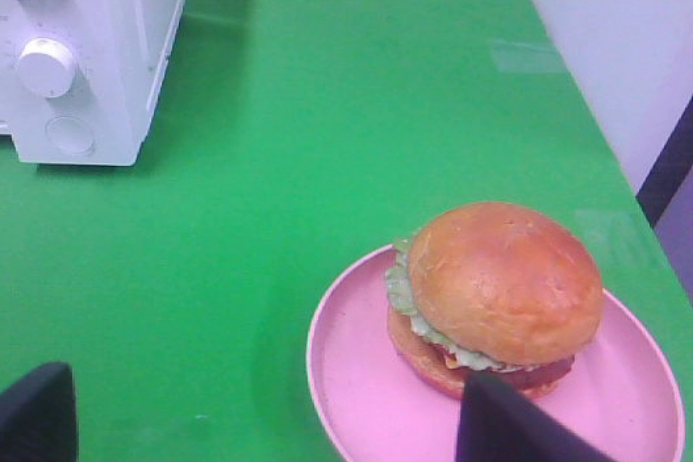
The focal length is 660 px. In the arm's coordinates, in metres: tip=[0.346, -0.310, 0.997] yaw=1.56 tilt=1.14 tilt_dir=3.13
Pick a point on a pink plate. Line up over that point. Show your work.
Pink plate: pixel (378, 425)
Spot straight below the gripper: below the image
Error right in the image ≈ 0.070 m
Error up in the image ≈ 0.124 m
Image right, in the arm's axes = (cos(yaw), sin(yaw)) = (cos(1.56), sin(1.56)) = (0.011, 1.000)
Image up, in the arm's axes = (-sin(yaw), cos(yaw)) = (-1.000, 0.011)
Move = error right × image right + error up × image up = 0.070 × (0.011, 1.000) + 0.124 × (-1.000, 0.011) = (-0.123, 0.071) m
New position = tip + move = (0.346, -0.310) + (-0.123, 0.071) = (0.223, -0.239) m
Length of the move = √((-0.123)² + 0.071²) = 0.142 m
Lined up already (within 0.02 m)? 0.142 ≥ 0.02, so no
